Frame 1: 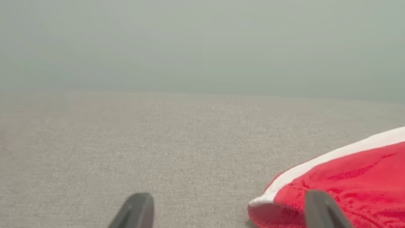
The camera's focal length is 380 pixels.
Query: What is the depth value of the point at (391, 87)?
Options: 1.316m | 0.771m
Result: 0.771m
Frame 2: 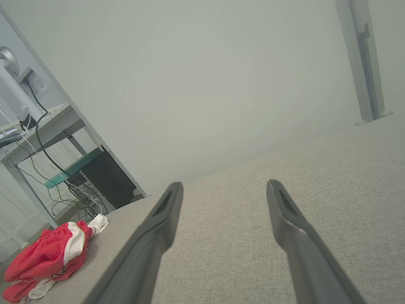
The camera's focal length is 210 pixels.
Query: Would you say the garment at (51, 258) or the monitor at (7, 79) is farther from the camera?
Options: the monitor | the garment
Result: the monitor
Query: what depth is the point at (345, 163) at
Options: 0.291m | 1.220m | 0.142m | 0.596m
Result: 0.291m
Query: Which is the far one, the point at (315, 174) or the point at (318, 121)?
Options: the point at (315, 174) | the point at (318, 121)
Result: the point at (318, 121)
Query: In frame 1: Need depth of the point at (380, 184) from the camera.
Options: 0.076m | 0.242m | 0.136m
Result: 0.242m
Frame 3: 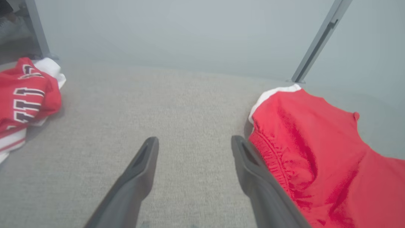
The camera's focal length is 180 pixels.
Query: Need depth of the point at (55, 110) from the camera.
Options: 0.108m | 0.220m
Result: 0.220m
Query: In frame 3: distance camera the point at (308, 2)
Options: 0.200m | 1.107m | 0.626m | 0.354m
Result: 0.626m
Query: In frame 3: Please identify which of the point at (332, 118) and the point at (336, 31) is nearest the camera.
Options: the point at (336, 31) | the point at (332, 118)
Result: the point at (332, 118)
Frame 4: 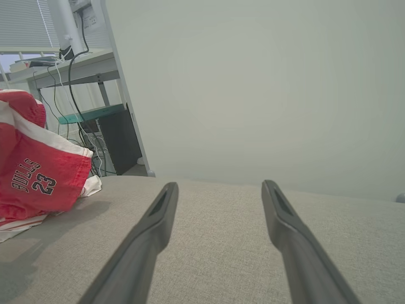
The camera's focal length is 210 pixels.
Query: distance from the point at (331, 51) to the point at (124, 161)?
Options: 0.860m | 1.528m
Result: 1.528m
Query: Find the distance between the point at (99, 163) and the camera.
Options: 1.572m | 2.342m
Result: 1.572m
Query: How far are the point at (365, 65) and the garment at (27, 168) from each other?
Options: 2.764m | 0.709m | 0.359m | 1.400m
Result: 0.709m
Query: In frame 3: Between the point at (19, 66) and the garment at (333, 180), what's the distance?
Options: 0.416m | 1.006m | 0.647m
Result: 0.416m
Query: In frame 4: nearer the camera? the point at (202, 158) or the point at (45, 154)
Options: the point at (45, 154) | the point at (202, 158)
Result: the point at (45, 154)
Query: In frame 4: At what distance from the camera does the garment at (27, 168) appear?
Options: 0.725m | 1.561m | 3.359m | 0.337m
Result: 0.337m
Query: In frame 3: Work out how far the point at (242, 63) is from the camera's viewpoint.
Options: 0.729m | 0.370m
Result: 0.729m
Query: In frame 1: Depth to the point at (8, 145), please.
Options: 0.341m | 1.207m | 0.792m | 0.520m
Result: 0.341m
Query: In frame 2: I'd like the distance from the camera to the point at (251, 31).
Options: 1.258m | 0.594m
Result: 0.594m
